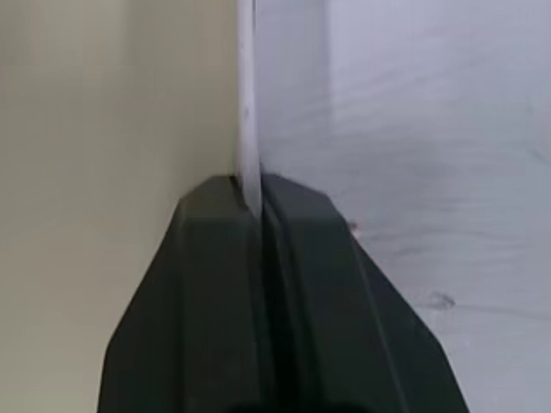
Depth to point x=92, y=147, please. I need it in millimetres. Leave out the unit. 112
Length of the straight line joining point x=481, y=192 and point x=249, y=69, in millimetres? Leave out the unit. 40
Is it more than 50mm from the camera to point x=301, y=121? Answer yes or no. Yes.
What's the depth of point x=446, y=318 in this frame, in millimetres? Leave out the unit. 109
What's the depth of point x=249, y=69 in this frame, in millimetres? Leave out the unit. 102
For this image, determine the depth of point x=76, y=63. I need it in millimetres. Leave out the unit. 112
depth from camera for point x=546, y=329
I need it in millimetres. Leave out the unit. 112
